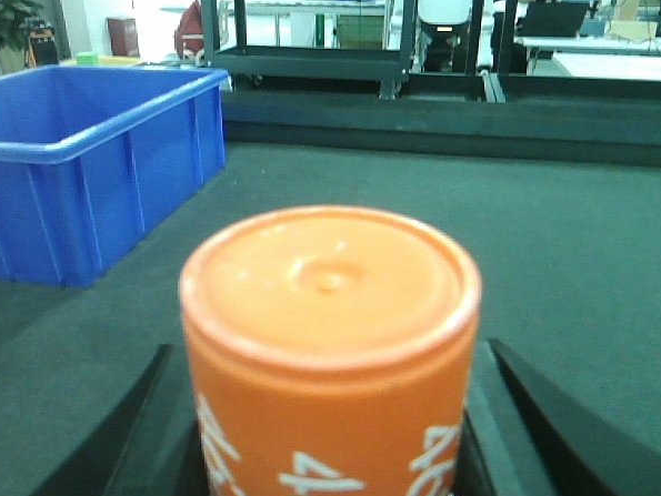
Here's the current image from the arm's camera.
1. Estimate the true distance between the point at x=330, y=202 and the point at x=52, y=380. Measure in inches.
18.4
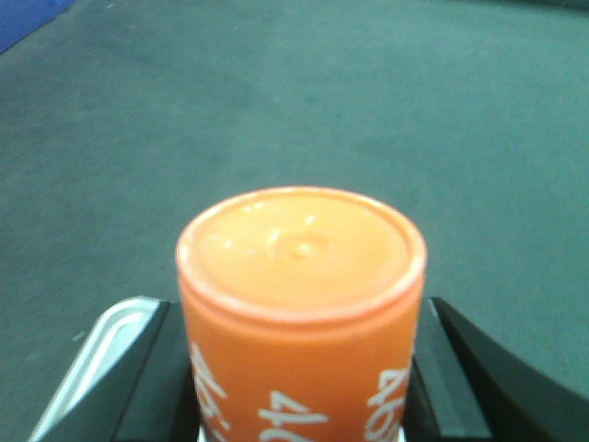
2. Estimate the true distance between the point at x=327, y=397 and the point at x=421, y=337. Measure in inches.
1.1
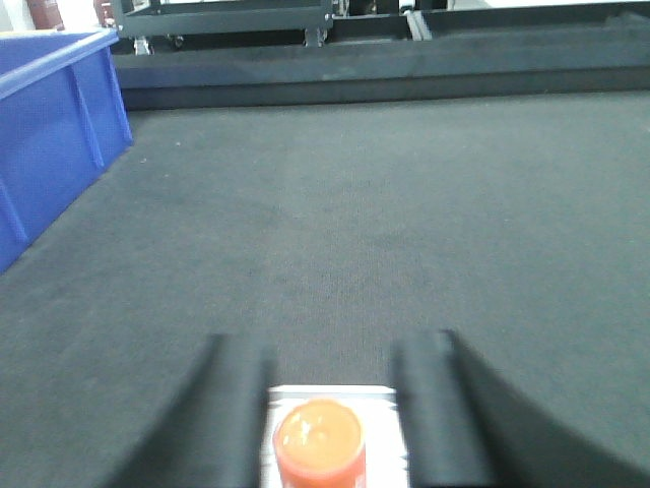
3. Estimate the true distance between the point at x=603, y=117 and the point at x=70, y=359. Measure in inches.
29.8
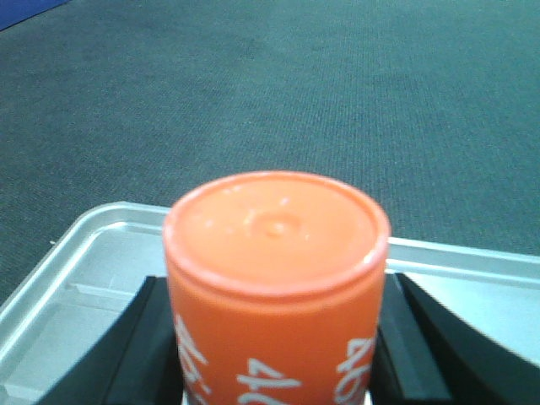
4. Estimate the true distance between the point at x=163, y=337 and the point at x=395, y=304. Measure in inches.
2.0
